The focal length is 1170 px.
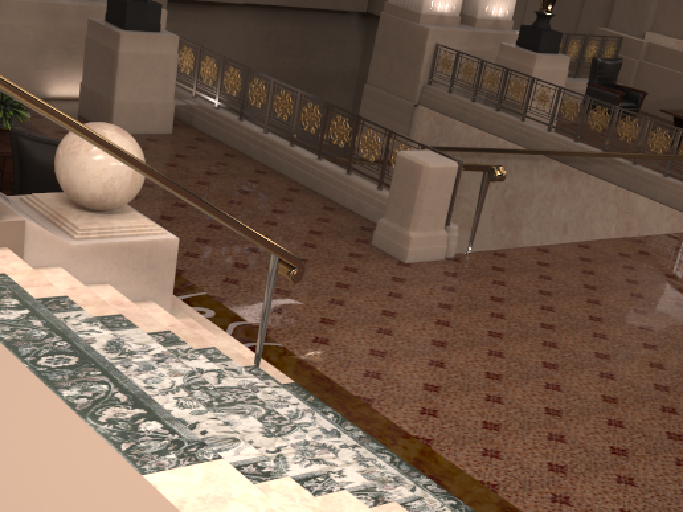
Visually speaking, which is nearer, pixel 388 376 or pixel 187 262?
pixel 388 376

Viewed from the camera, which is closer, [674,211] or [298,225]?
[298,225]

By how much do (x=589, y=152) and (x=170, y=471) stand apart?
34.7ft

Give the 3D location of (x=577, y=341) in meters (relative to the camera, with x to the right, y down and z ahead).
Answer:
(1.74, 0.63, 8.64)

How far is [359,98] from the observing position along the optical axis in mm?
25108

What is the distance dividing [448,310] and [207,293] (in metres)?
1.83

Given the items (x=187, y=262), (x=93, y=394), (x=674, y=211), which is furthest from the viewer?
(x=674, y=211)

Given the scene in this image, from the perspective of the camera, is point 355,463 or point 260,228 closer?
point 355,463

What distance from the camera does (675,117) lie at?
54.7 ft

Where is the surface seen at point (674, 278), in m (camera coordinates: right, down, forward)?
(2.98, 0.21, 10.63)

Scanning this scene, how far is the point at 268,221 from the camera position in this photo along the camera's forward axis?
1005 centimetres

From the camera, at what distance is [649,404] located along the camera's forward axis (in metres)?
7.76

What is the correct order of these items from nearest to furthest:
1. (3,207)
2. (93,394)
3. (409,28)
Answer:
(93,394) < (3,207) < (409,28)

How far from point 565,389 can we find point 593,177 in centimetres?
661

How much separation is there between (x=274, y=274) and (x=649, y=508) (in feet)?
7.98

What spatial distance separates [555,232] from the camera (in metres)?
14.4

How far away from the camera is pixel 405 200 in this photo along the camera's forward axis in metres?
9.66

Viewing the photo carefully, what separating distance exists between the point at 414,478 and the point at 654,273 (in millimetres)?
5470

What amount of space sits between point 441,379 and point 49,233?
272 centimetres

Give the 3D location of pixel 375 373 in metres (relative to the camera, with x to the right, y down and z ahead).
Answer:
(0.22, 0.75, 7.42)

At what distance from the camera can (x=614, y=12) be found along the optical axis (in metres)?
19.5

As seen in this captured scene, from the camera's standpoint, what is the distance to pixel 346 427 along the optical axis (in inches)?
247

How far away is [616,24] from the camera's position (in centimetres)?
1949
